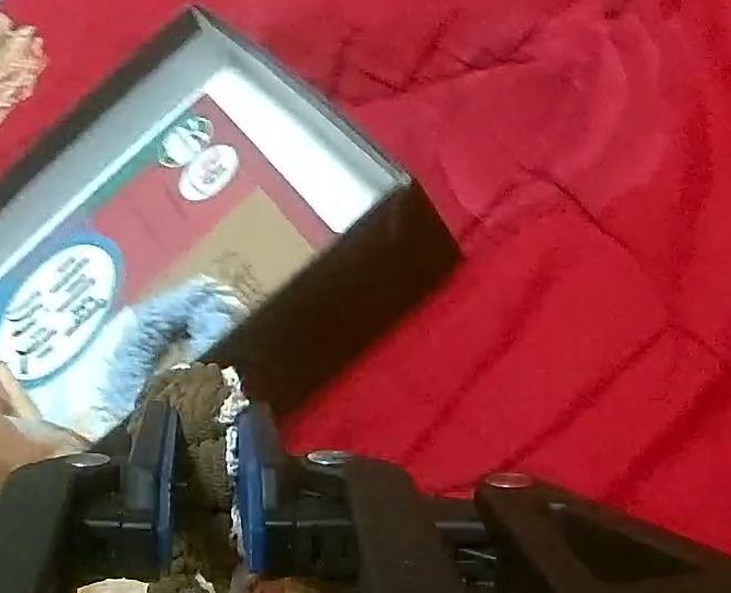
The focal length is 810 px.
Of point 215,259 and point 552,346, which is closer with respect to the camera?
point 552,346

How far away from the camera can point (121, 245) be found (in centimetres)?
36.4

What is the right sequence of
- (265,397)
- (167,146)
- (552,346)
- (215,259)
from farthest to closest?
(167,146)
(215,259)
(265,397)
(552,346)

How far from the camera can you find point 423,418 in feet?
0.767

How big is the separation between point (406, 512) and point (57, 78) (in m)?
0.526

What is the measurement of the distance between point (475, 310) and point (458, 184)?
0.192 feet

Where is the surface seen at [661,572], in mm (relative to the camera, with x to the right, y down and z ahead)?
(31, 28, 76)

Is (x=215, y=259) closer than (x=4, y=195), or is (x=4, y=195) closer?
(x=215, y=259)

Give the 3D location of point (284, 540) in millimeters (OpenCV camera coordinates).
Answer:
(-9, 29, 95)

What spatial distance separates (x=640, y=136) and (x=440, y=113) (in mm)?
93

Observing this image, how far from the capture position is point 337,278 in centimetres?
24.8

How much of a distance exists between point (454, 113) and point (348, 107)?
55 millimetres

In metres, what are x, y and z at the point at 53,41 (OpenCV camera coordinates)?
(-0.242, -0.201, 0.590)

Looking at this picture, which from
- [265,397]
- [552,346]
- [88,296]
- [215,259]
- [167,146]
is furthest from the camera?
[167,146]

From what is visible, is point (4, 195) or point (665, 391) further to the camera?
point (4, 195)

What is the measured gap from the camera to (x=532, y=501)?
0.295ft

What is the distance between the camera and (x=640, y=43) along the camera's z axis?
0.256 m

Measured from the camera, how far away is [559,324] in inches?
8.97

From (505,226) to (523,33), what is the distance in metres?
0.095

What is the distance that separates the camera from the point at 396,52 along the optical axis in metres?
0.330

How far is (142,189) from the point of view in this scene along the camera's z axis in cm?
38.0

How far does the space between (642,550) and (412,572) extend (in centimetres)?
2.5

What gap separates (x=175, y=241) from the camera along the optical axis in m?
0.346
